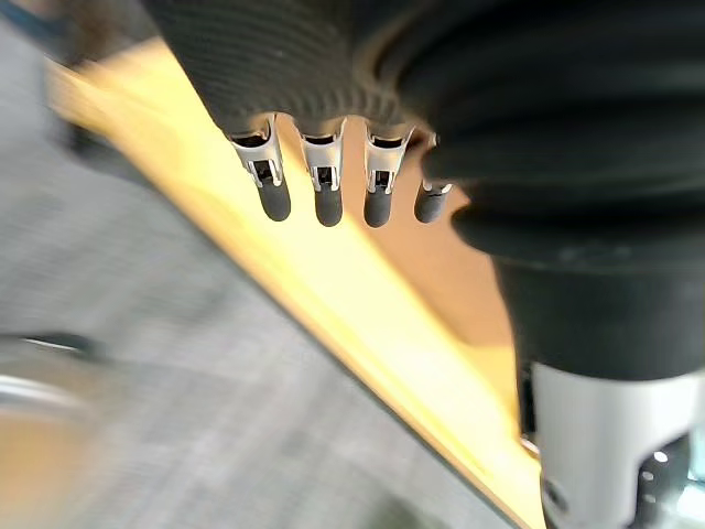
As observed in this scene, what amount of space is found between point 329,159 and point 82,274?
478mm

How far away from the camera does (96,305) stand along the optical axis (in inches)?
17.94

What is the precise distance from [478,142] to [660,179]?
0.024m

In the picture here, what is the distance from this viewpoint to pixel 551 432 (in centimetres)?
6.1

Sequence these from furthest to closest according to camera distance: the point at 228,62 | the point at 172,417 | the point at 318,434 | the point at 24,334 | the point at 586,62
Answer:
the point at 318,434 > the point at 172,417 > the point at 24,334 > the point at 228,62 > the point at 586,62

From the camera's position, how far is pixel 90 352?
0.446 metres

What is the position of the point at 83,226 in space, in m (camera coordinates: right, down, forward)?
(-0.383, -0.066, 0.456)

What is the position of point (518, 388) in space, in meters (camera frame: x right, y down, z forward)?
(0.033, 0.024, 0.070)

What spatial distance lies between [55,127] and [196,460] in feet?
1.667

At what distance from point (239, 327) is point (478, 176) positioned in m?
0.572

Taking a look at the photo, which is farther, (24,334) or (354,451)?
(354,451)

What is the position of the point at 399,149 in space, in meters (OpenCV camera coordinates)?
(0.015, -0.049, 0.129)

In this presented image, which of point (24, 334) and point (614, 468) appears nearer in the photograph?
point (614, 468)

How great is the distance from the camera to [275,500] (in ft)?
1.884

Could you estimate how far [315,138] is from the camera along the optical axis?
0.434 ft

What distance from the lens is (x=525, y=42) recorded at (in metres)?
0.043

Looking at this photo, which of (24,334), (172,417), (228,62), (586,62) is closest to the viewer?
(586,62)

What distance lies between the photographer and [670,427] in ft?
0.162

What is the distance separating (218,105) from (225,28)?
31 mm

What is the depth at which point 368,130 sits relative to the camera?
0.389 ft

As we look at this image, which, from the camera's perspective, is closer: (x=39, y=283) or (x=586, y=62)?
(x=586, y=62)

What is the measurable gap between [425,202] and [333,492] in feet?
2.244

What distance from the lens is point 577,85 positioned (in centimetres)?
4.2
